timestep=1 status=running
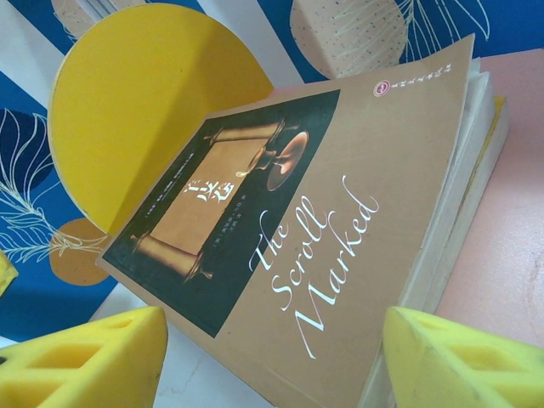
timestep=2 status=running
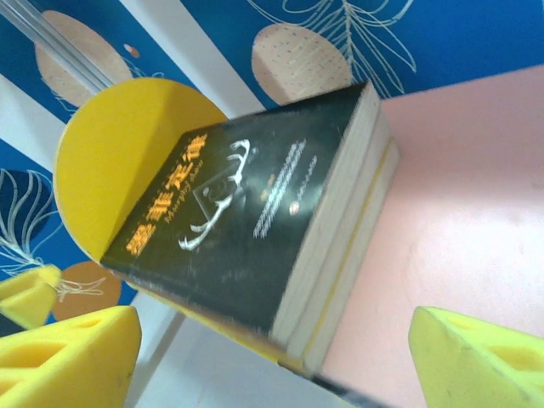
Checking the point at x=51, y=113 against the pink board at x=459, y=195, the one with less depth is the pink board at x=459, y=195.
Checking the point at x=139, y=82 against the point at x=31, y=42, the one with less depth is the point at x=139, y=82.
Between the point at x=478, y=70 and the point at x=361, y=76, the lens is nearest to the point at x=478, y=70.
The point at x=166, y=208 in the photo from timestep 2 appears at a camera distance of 26.1cm.
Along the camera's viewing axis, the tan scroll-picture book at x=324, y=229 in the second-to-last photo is 13.6cm out.
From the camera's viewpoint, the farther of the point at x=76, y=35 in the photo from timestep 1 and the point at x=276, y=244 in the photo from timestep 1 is the point at x=76, y=35 in the photo from timestep 1.
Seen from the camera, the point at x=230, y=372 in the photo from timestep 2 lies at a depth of 70.2cm.
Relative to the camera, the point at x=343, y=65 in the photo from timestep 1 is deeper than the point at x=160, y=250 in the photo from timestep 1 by 30.7cm.
